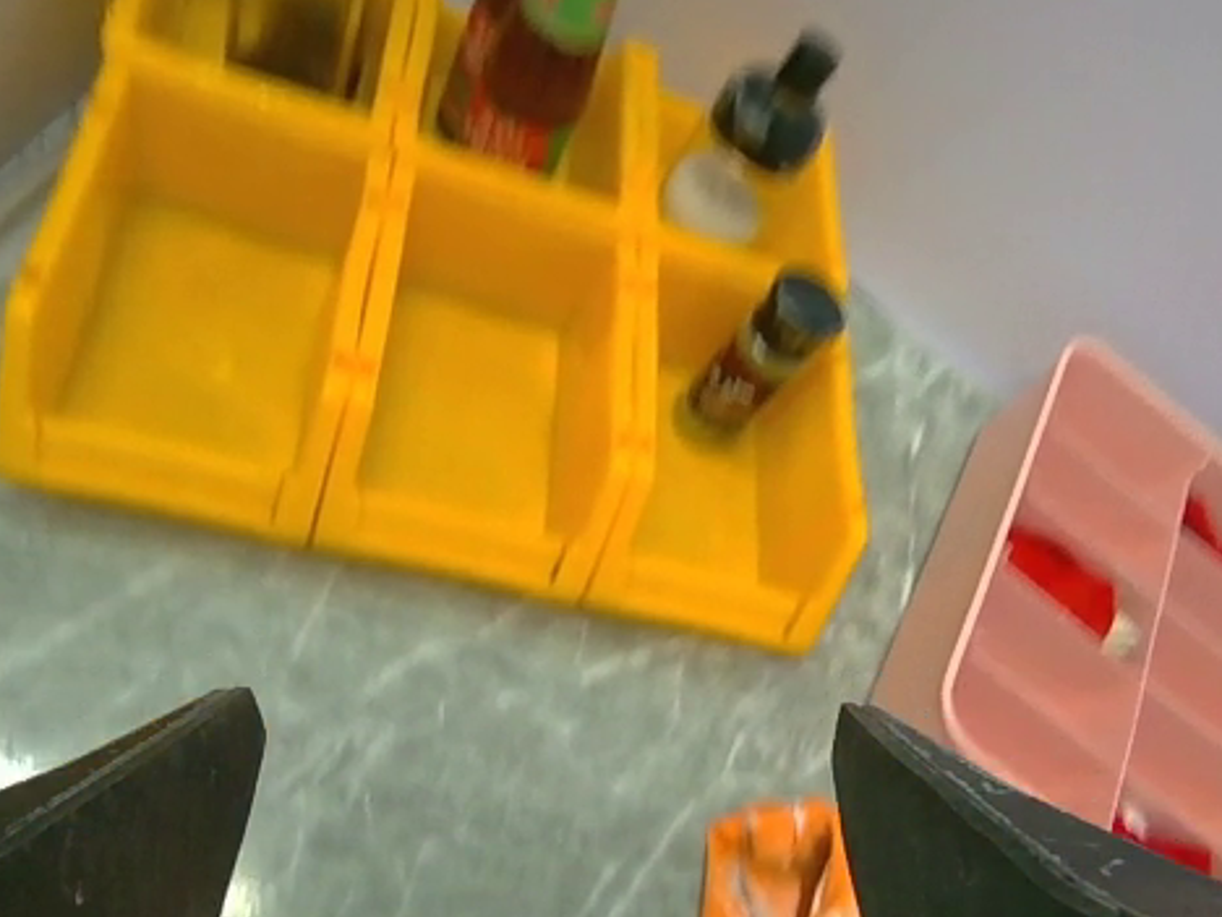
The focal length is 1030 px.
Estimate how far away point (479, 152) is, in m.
0.494
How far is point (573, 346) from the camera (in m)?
0.522
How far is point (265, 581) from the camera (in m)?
0.437
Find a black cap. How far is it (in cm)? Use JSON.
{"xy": [808, 69], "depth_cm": 49.3}
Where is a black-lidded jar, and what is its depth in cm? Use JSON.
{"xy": [795, 320], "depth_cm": 47.2}
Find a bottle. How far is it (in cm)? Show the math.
Position in the image: (766, 124)
Edge pixels: (713, 106), (805, 162)
Size in the image = √((805 - 713)² + (162 - 106)²) = 108 px
Real size ≈ 5.5 cm
Depth = focal length × real size / size in the image = 1030 × 5.5 / 108 = 52.5 cm
